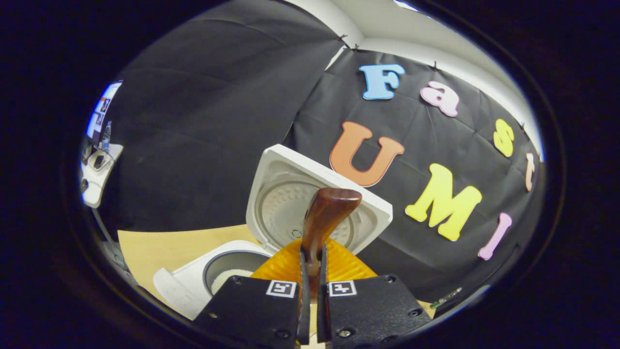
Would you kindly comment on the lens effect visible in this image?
The image has strong fisheye distortion, with a dark border around the rounded view.
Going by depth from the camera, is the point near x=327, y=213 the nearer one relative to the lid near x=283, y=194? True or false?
true
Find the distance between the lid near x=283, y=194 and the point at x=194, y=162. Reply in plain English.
Measured in 3D, the distance from the lid near x=283, y=194 to the point at x=194, y=162 is 69.5 cm.
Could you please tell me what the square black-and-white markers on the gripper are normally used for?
Markers like these are normally used to help a camera track position and orientation.
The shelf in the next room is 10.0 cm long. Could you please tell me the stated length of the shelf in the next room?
The shelf in the next room is stated to be 10.0 cm long.
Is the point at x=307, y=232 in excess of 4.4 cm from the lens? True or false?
true
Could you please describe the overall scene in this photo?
A wide, round view shows a black gripper holding a brown wooden handle in front of an open white appliance on a light wooden surface. Behind it hangs black fabric decorated with large colourful letters. The corners of the picture are dark.
